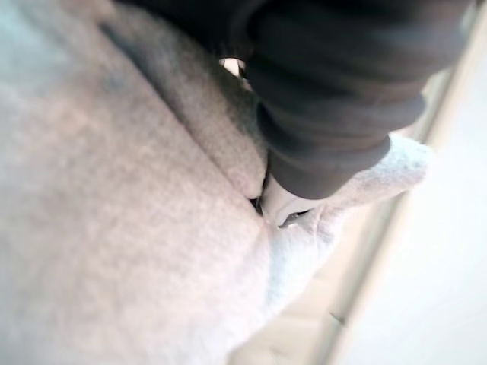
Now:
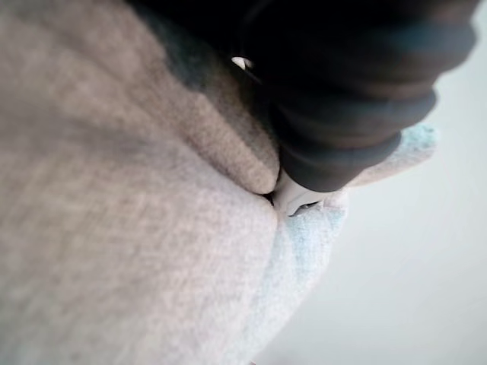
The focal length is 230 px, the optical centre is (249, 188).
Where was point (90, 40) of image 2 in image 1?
out of view
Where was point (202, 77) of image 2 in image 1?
moved
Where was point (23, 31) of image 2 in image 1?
out of view
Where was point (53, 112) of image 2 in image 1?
out of view
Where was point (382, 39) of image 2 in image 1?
on the gripper
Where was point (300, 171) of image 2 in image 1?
on the gripper
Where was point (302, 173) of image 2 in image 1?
on the gripper
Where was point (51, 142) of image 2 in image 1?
out of view
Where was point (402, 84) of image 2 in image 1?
on the gripper
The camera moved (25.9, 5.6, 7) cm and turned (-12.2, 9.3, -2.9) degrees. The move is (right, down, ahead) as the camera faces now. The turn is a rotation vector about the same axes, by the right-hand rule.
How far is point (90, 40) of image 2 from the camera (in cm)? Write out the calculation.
In image 1: out of view, so can't triangulate
Depth ≈ 5.0 cm
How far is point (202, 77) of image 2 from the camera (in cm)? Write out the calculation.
In image 1: it moved, so can't triangulate
Depth ≈ 6.2 cm
